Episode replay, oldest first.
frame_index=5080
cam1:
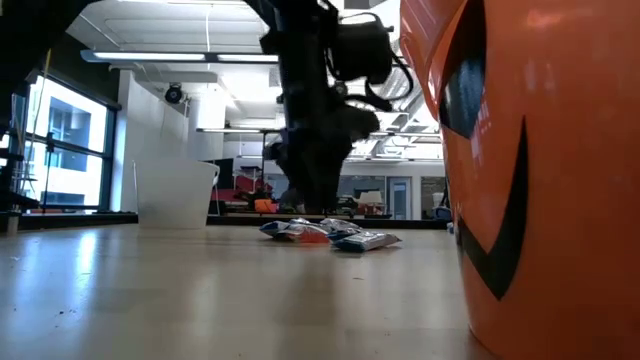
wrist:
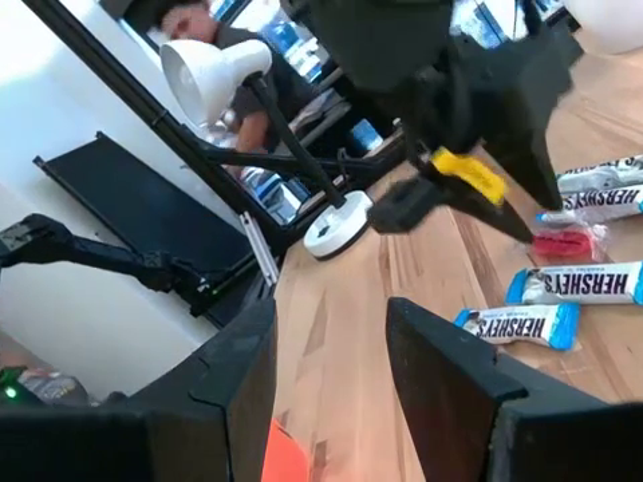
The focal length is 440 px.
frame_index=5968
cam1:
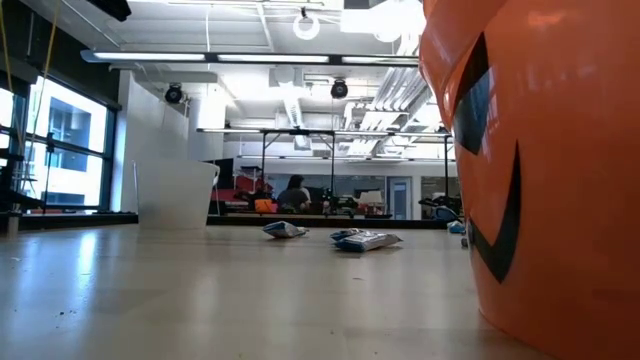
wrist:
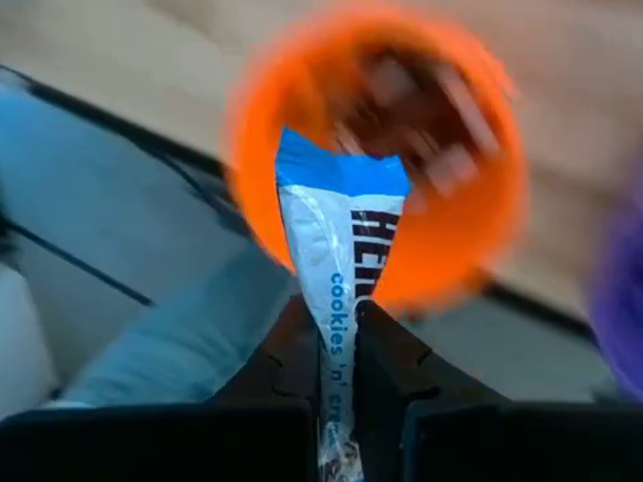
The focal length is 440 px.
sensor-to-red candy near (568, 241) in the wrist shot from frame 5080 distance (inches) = 13.1
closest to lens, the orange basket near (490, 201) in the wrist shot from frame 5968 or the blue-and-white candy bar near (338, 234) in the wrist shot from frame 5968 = blue-and-white candy bar
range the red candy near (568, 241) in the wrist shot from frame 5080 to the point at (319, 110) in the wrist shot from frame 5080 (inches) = 41.3
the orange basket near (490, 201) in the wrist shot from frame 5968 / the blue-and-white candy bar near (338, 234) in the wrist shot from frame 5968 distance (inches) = 6.3
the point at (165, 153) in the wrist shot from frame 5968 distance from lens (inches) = 16.7
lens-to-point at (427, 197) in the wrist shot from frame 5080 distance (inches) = 11.1
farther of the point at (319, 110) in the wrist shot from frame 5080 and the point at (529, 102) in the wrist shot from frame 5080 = point at (319, 110) in the wrist shot from frame 5080
